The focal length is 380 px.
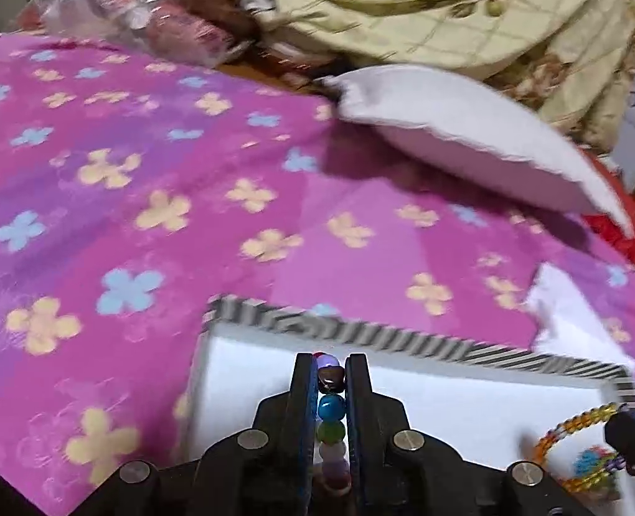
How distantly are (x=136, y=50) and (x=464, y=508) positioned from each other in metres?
0.675

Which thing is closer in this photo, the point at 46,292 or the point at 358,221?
the point at 46,292

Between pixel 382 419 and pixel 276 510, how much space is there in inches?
1.38

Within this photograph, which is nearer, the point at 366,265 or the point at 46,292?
the point at 46,292

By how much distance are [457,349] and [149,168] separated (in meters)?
0.262

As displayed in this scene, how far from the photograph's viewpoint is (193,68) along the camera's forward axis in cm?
48.3

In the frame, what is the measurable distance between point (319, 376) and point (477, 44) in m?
0.730

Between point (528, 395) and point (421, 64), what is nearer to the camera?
point (528, 395)

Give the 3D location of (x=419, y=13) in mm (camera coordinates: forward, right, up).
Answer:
(657, 206, 510)

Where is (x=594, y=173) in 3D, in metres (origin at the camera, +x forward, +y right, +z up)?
(0.387, 0.352, 0.111)

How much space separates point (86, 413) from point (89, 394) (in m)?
0.010

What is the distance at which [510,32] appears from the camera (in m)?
0.586

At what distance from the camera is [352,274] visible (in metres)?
0.273

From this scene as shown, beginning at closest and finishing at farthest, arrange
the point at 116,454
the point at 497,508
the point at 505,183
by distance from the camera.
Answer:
the point at 497,508
the point at 116,454
the point at 505,183

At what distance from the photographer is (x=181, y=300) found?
0.694 feet

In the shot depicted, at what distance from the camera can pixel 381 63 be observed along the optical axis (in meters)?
0.617

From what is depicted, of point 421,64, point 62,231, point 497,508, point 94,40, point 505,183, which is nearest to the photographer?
point 497,508

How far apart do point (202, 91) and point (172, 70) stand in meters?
0.088

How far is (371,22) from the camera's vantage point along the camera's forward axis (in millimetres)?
652

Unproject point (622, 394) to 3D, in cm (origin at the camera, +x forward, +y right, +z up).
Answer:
(23.2, 25.7, -11.5)

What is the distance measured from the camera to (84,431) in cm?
13.9

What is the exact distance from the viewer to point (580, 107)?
709 mm

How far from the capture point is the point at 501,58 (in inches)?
23.41
